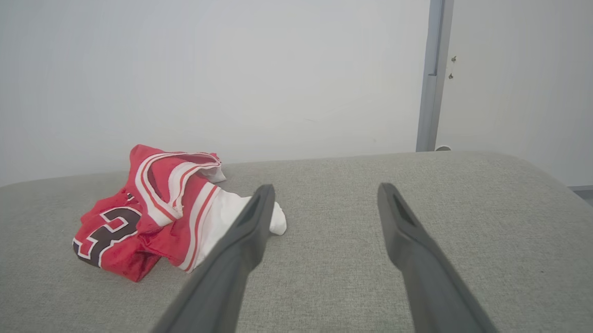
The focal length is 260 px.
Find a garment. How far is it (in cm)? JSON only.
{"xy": [145, 209], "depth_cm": 25.3}
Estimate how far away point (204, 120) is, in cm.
58.8
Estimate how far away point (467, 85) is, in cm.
60.1
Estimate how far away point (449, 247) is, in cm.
24.4
